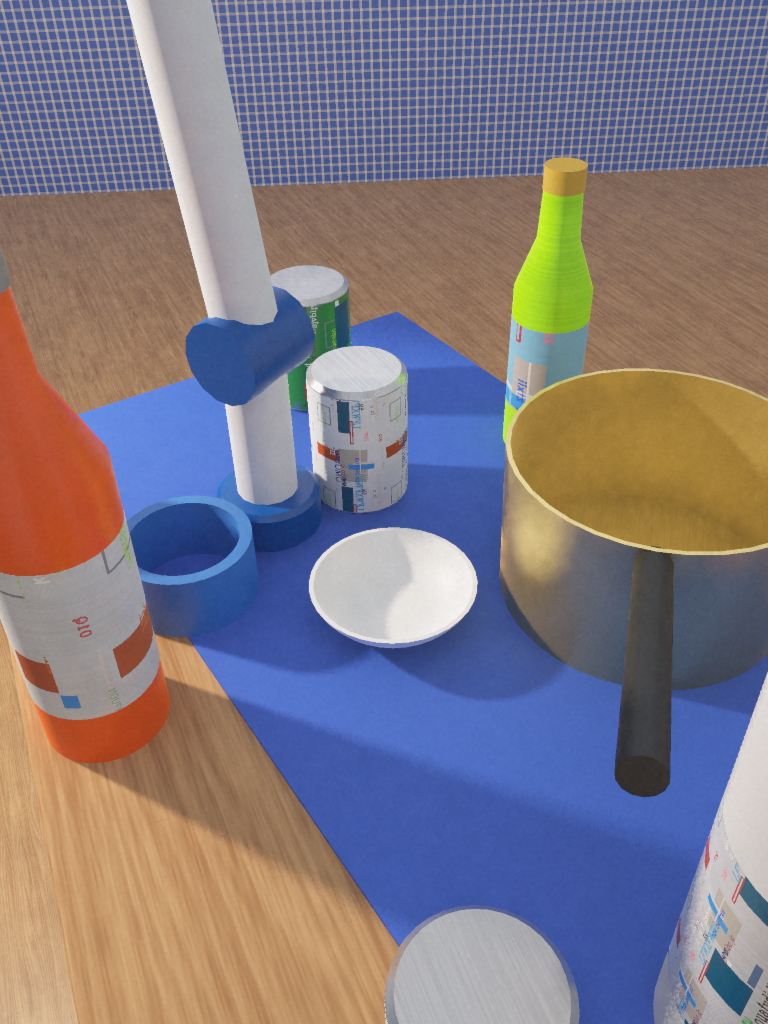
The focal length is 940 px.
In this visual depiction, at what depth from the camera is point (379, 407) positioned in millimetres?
663

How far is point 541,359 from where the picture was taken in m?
0.72

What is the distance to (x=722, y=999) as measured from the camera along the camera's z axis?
1.177ft

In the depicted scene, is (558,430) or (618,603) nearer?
(618,603)

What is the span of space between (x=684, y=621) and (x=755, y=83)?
11.630 ft

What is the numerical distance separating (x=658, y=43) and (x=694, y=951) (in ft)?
11.82

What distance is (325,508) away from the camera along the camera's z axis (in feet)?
2.40

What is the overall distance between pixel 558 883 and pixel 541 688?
0.13 metres

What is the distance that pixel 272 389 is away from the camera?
624 millimetres

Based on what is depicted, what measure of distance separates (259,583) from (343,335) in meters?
0.25

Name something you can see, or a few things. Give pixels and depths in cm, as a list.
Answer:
- pot (646, 491): 72.2 cm
- can (358, 428): 67.0 cm

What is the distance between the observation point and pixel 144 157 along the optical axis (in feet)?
11.43

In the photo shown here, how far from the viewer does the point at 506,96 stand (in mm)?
3424

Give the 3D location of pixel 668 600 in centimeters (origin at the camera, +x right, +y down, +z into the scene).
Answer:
(14.4, 4.5, 47.5)

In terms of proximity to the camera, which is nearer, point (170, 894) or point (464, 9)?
point (170, 894)

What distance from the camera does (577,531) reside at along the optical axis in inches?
20.95

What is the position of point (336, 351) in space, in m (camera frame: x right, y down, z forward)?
(-0.036, -0.120, 0.701)
